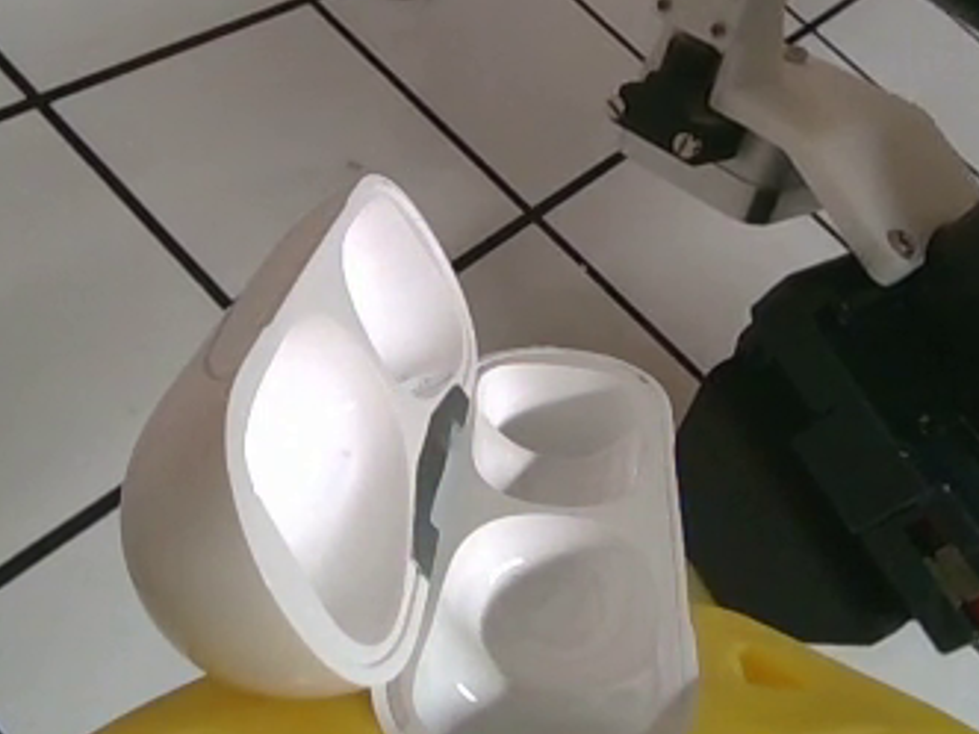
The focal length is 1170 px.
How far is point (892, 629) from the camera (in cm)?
21.8
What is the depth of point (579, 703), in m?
0.07
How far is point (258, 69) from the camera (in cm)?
33.9
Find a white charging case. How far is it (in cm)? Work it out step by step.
Pixel: (373, 508)
Edges: (200, 354), (688, 721)
Apparent size = sqrt((688 - 200)**2 + (721 - 354)**2) = 611 px
Actual size ~ 3.8 cm
Distance from the camera = focal length * actual size / apparent size = 1170 * 3.8 / 611 = 7.3 cm
